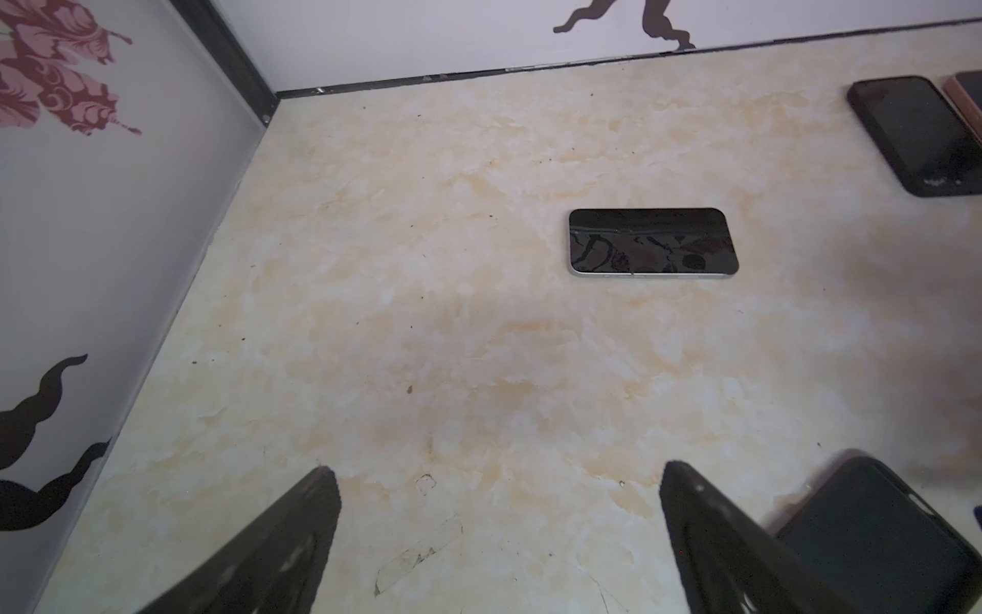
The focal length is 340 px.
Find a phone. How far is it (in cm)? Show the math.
Pixel: (653, 241)
Endpoints: (568, 243), (732, 243)
Size in the image = 732 - 568 = 164 px
True size ≈ 14.6 cm
Depth = focal length * true size / size in the image = 340 * 14.6 / 164 = 30.3 cm
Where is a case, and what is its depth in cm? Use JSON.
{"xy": [875, 535], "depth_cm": 21.3}
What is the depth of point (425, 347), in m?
0.307
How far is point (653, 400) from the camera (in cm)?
26.5
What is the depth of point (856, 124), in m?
0.364
